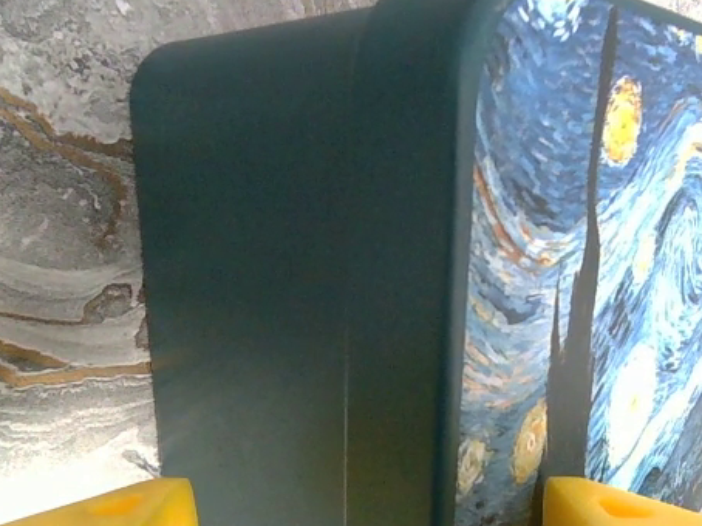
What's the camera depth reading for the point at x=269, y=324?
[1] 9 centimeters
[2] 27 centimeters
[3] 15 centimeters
1
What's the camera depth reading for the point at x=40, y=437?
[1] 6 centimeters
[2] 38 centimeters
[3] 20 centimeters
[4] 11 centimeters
4
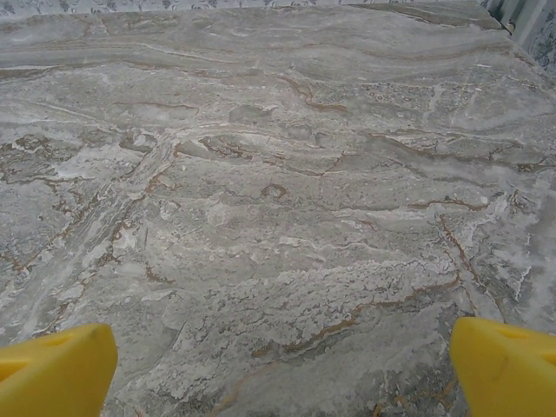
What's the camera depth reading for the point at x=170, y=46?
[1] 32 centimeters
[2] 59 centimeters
1
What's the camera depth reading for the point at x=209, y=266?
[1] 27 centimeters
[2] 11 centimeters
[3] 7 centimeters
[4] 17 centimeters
4
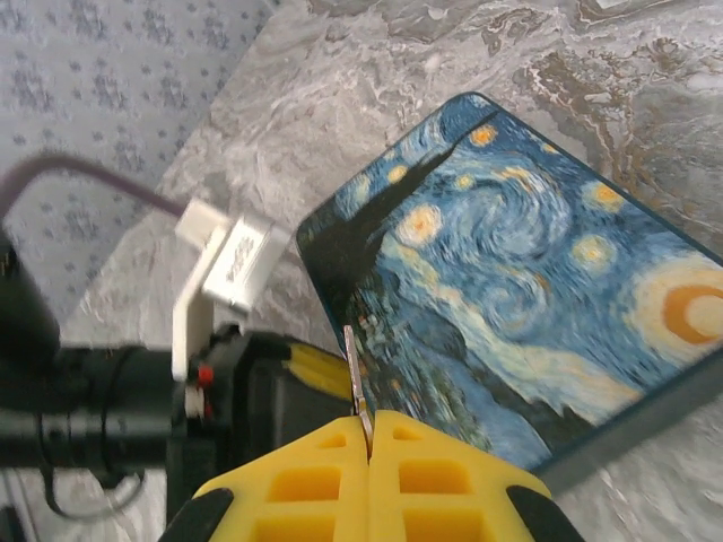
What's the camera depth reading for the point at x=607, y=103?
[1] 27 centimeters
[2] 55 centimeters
1
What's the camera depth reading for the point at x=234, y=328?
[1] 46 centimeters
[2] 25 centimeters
2
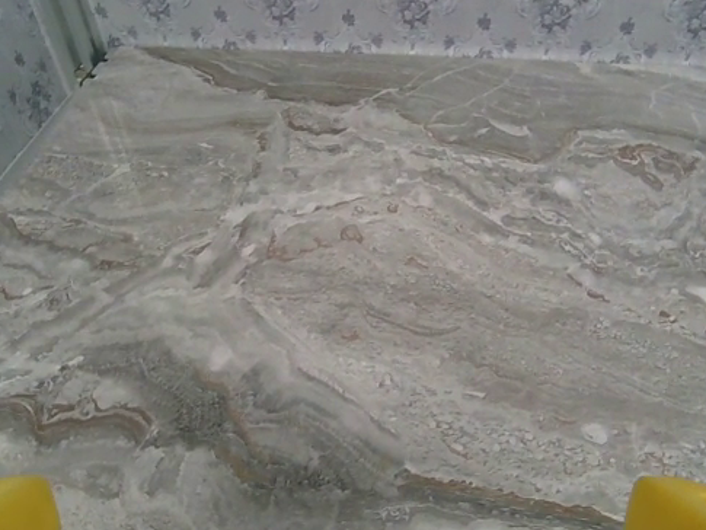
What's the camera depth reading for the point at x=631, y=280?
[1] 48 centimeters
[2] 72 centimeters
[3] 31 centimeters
3
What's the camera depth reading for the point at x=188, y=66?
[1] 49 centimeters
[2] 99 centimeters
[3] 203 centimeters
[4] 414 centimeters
1
